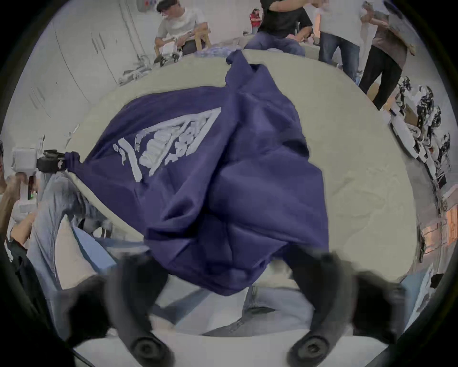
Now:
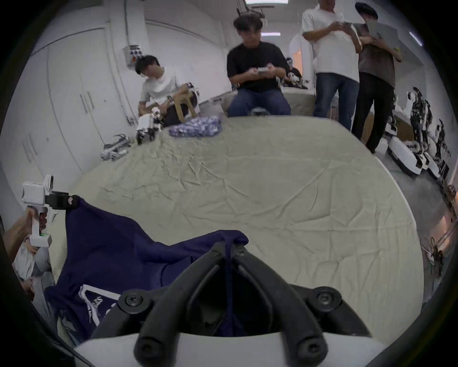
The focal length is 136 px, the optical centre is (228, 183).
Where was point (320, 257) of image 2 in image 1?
[315, 104]
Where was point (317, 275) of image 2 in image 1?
[314, 109]
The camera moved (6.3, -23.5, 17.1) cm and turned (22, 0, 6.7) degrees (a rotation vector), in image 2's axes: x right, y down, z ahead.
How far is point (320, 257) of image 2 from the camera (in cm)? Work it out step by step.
Match in image 1: (315, 104)
Lens distortion: too large to triangulate
Depth ≈ 16.4 cm
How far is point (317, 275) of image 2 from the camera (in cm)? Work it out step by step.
Match in image 1: (314, 109)
Lens distortion: too large to triangulate
Depth ≈ 14.5 cm
